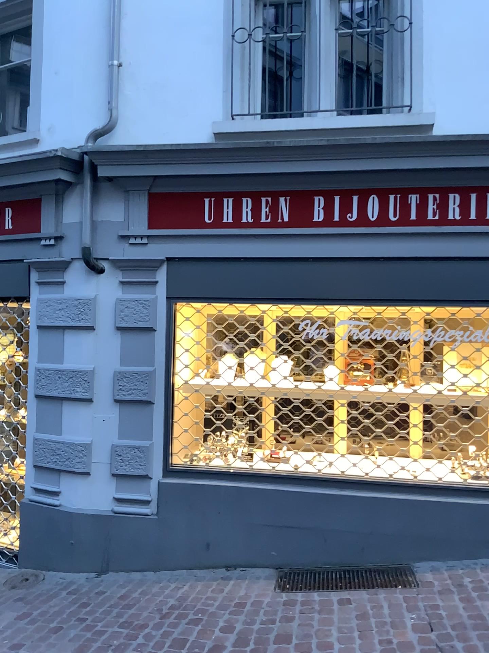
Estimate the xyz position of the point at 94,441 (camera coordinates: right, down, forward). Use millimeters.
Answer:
(-1131, 923, 4117)

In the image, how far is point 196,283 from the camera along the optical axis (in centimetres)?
404

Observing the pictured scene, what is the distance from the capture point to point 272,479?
3.91m

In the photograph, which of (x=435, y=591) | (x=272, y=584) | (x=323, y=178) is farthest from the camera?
(x=323, y=178)

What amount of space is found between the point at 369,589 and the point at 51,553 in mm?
2387

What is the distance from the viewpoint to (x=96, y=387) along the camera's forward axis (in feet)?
13.5

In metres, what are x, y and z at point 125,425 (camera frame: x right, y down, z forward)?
(-0.89, 0.80, 4.07)

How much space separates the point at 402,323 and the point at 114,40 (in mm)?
3040

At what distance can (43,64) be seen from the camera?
14.2 feet

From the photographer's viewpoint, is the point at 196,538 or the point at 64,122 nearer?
the point at 196,538

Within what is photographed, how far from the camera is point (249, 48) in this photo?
4051 millimetres

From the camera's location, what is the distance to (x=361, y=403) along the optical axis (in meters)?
3.95

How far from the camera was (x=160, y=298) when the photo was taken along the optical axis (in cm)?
404

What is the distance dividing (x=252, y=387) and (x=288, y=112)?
2.07m

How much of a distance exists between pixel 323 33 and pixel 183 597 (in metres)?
3.93

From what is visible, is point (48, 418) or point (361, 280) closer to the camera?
point (361, 280)

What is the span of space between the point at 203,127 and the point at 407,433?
2.67 metres

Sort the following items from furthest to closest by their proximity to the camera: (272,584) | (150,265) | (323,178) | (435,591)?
(150,265)
(323,178)
(272,584)
(435,591)

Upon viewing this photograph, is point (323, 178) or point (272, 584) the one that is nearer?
point (272, 584)

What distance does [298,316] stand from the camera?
396 centimetres

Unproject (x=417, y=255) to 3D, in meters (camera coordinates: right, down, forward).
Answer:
(1.21, -0.45, 3.78)

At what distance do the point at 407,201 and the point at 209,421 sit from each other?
7.07 ft

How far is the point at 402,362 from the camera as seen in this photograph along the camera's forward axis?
3.96 metres
